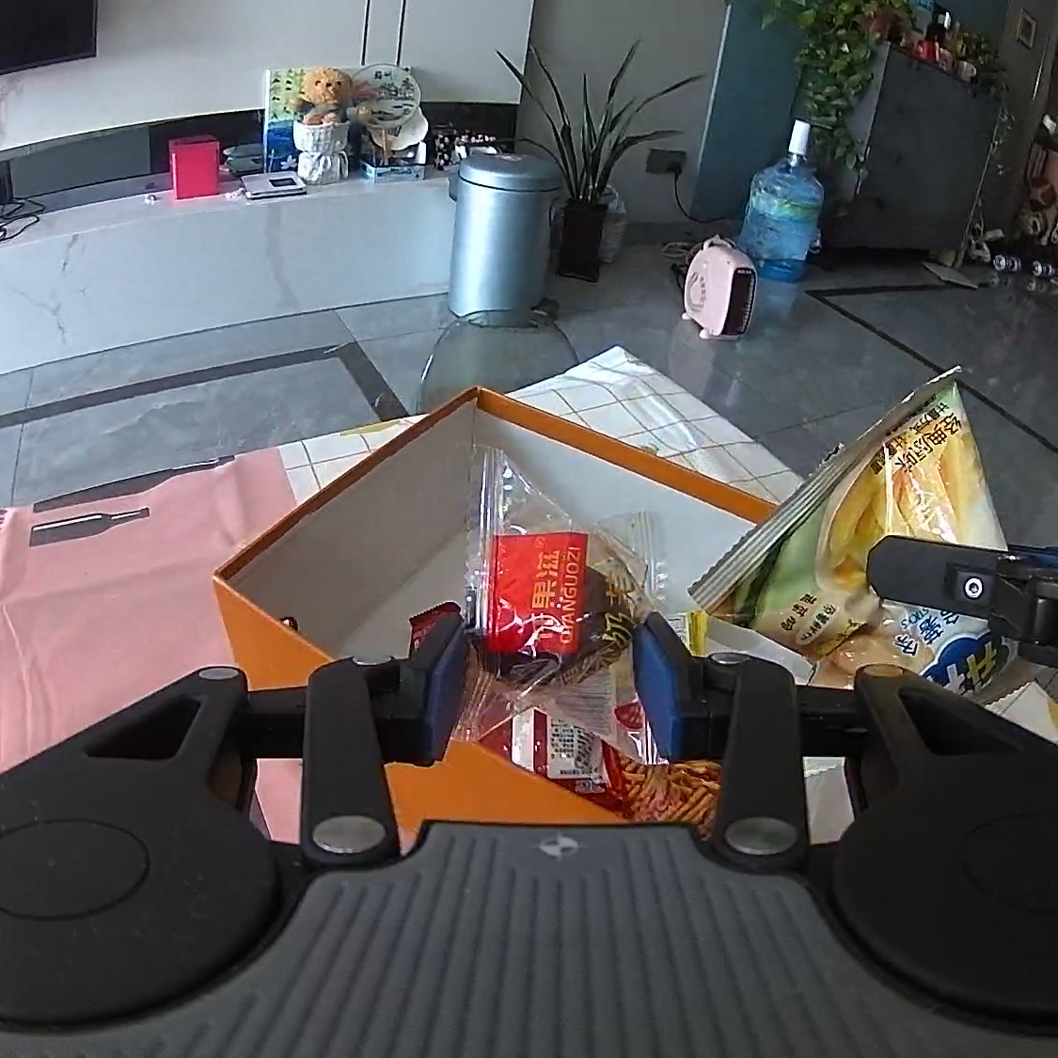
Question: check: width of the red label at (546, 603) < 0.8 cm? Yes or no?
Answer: no

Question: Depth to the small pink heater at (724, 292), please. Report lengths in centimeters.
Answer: 178.4 cm

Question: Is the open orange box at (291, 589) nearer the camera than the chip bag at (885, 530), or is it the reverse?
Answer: the chip bag

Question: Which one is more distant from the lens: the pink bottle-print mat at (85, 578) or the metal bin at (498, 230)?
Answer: the metal bin

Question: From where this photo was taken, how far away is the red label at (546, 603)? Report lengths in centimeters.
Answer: 14.0 cm

